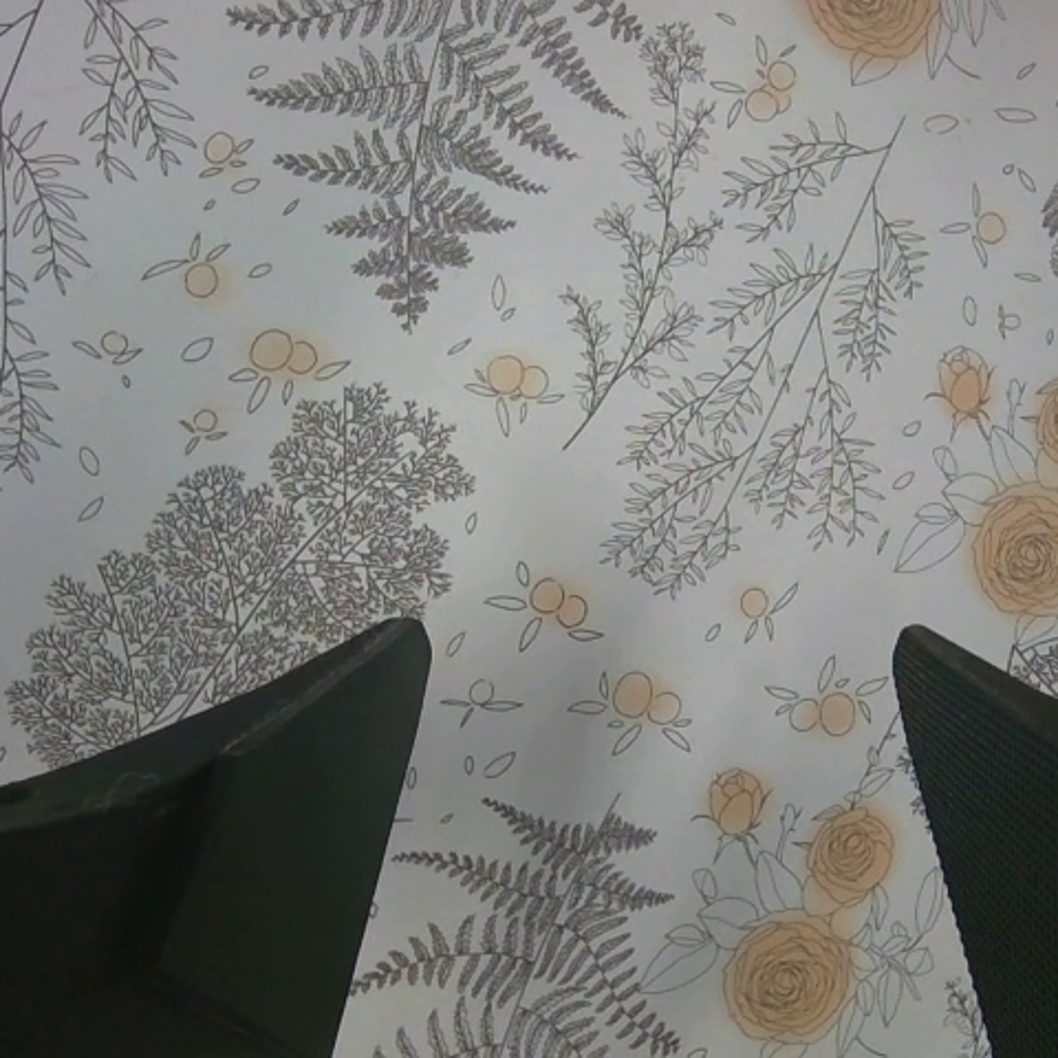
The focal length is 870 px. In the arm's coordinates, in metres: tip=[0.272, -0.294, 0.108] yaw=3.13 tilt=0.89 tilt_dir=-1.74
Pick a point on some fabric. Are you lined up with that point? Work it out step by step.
Fabric: pixel (675, 351)
Where the gripper would land if it went straight down: (593, 600)
Error right in the image ≈ 0.022 m
Error up in the image ≈ 0.068 m
Image right, in the arm's axes = (cos(yaw), sin(yaw)) = (cos(3.13), sin(3.13)) = (-1.000, 0.012)
Image up, in the arm's axes = (-sin(yaw), cos(yaw)) = (-0.012, -1.000)
Move = error right × image right + error up × image up = 0.022 × (-1.000, 0.012) + 0.068 × (-0.012, -1.000) = (-0.023, -0.068) m
Goal = tip + move = (0.272, -0.294) + (-0.023, -0.068) = (0.249, -0.362) m
Distance to move = √((-0.023)² + (-0.068)²) = 0.072 m
Lined up (within 0.02 m)? 0.072 ≥ 0.02, so no
